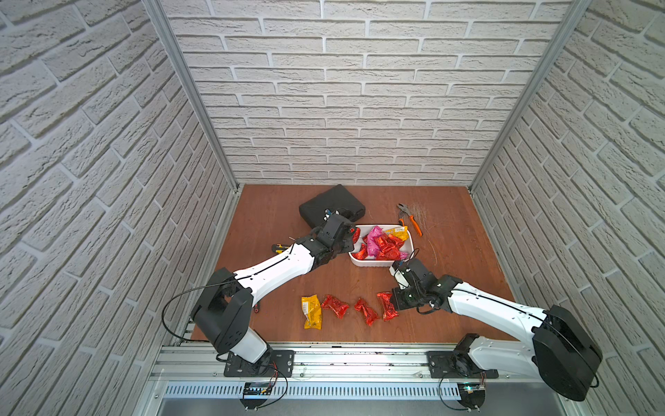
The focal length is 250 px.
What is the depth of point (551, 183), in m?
0.809
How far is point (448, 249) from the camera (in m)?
1.019
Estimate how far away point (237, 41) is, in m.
0.790
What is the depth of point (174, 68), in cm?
81.7
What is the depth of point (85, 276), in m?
0.537
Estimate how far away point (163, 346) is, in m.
0.791
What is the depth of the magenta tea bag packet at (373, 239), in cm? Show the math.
Endpoints: (369, 253), (377, 225)
Real size ≈ 11.4 cm
Size in the image = sqrt((377 - 369)^2 + (253 - 225)^2) = 29 px
Depth = focal length * real size / size in the image = 250 * 11.4 / 29 = 98.3 cm
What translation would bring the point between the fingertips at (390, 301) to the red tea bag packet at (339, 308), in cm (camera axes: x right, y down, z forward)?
-17.3, 1.7, -2.3
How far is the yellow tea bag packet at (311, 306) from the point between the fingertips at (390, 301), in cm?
26.6
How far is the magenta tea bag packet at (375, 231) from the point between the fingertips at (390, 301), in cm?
26.3
